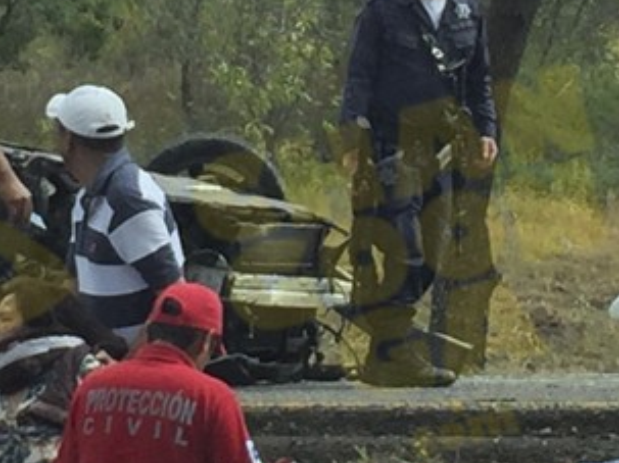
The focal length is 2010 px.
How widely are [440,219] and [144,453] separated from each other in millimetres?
3614

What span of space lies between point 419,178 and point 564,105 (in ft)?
80.7

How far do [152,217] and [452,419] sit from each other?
4.85 feet

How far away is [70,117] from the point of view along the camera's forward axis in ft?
19.7

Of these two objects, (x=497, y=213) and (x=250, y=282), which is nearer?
(x=250, y=282)

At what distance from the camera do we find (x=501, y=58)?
12.6 meters

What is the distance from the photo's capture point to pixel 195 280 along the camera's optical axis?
845 centimetres

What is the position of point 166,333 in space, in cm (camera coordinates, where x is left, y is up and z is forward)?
(36, -26, 511)

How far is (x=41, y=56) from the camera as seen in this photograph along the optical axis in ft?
120

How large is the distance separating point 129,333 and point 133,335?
2cm

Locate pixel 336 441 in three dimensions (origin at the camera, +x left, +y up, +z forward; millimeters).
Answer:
(-90, -713, 6828)

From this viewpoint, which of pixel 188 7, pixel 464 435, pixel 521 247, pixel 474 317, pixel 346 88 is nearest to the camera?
pixel 464 435

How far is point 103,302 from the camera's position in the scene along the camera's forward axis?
6.00 metres

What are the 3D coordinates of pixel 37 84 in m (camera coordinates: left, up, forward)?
(4.92, 2.67, 36.29)

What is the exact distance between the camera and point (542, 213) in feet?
85.9

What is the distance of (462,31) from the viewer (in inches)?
328

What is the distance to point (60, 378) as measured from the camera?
229 inches

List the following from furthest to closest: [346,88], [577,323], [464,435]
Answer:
[577,323] > [346,88] > [464,435]

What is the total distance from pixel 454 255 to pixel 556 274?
13.0 meters

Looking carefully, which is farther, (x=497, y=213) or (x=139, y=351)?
(x=497, y=213)

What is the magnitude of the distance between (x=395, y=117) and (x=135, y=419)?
11.6 feet

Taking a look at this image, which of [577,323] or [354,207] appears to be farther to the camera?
[577,323]

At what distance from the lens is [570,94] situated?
106 feet
